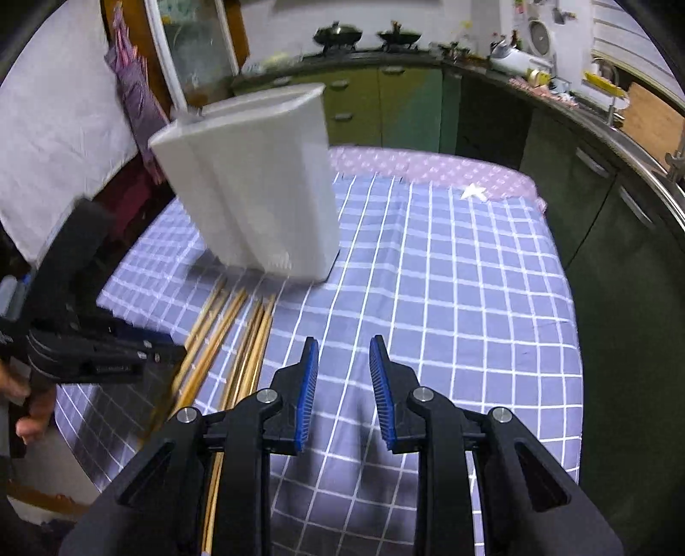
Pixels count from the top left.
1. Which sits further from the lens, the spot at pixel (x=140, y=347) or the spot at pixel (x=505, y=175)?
the spot at pixel (x=505, y=175)
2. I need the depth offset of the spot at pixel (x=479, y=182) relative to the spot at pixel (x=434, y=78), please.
approximately -0.828 meters
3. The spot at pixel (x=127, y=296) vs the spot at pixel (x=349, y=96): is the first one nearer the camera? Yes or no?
yes
